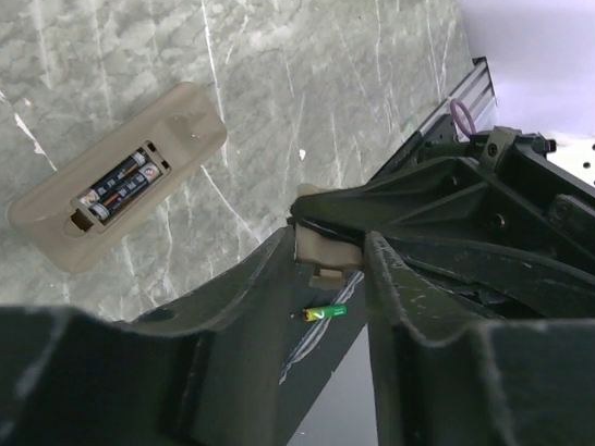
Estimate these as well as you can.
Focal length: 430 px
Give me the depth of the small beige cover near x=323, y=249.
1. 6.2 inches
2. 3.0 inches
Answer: 1.
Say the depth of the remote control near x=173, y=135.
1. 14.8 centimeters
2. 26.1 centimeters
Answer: 2.
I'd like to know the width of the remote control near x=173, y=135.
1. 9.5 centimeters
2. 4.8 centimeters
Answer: 2.
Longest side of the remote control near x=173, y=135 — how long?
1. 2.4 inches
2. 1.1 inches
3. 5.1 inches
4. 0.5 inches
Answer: 3.
